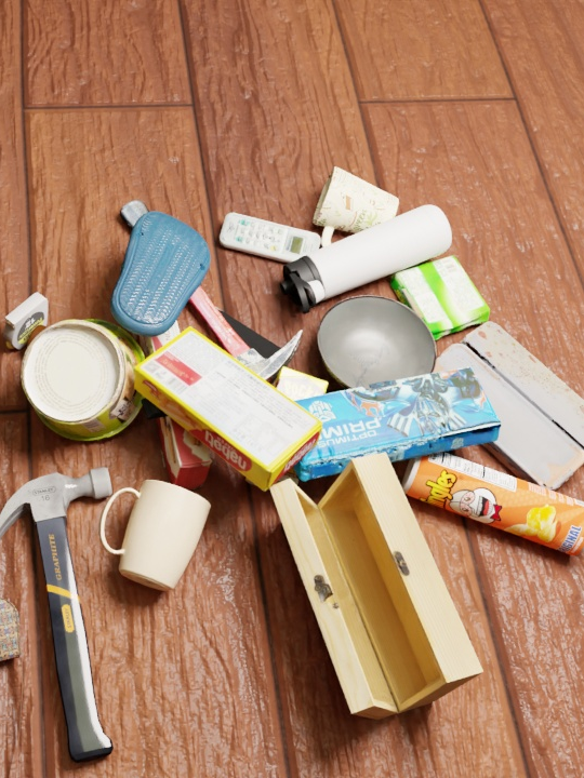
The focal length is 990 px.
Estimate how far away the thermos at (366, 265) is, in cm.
128.3
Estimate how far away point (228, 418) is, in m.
1.07
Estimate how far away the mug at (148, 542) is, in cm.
108.5
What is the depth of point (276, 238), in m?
1.33
